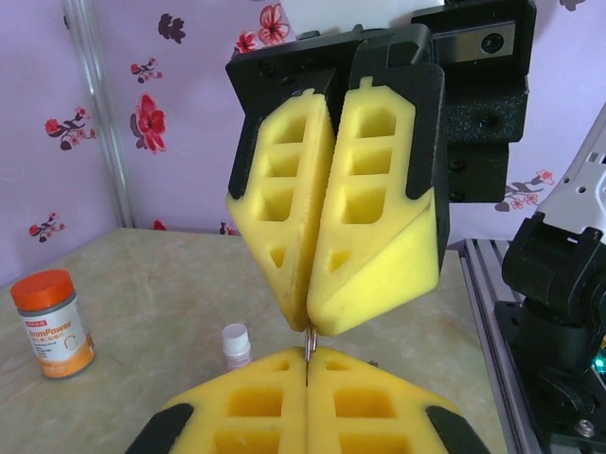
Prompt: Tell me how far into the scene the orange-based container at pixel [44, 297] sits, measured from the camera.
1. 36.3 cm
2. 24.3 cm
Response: 1.

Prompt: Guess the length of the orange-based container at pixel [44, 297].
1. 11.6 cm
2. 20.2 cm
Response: 1.

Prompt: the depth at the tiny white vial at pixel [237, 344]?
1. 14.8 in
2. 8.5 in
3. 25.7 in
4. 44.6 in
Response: 1.

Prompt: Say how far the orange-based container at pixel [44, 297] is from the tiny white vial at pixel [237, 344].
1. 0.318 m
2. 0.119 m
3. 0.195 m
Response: 3.

